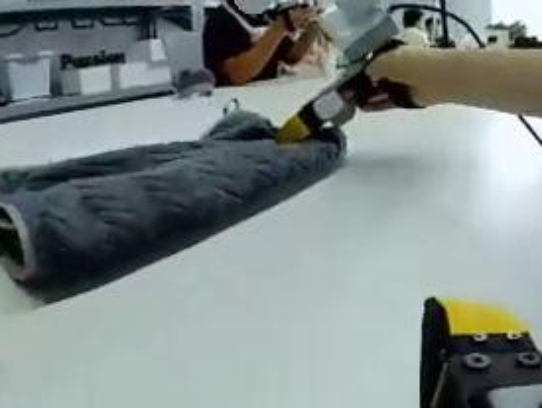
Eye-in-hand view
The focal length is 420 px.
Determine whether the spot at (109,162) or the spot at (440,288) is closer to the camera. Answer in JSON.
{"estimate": "spot at (440,288)"}
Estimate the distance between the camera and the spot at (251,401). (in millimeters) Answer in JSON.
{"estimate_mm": 160}
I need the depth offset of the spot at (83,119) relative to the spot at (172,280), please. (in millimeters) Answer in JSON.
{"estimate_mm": 718}
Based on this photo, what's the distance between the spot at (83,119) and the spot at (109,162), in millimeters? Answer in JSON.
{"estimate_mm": 722}
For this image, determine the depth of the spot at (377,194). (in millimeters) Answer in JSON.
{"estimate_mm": 377}
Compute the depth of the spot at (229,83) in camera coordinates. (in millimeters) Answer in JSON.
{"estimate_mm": 1652}
